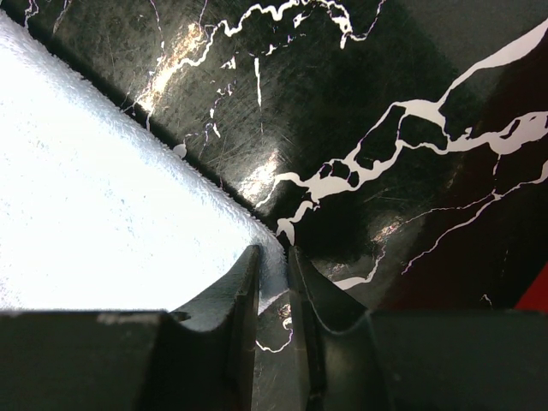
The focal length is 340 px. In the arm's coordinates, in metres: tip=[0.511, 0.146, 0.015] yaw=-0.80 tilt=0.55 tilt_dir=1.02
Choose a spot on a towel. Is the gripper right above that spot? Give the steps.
Towel: at (113, 226)
Spot straight below the gripper: (273, 252)
Offset right in the picture ≈ -0.074 m
Offset up in the picture ≈ 0.010 m
Picture right, in the arm's axes = (cos(yaw), sin(yaw)) = (cos(-0.80), sin(-0.80)) = (0.697, -0.717)
Picture up, in the arm's axes = (-sin(yaw), cos(yaw)) = (0.717, 0.697)
Move = offset right × picture right + offset up × picture up = -0.074 × (0.697, -0.717) + 0.010 × (0.717, 0.697) = (-0.044, 0.060) m
Goal = tip + move = (0.511, 0.146) + (-0.044, 0.060) = (0.467, 0.206) m
Distance to move = √((-0.044)² + 0.060²) = 0.074 m
Lined up (within 0.02 m)? 0.074 ≥ 0.02, so no
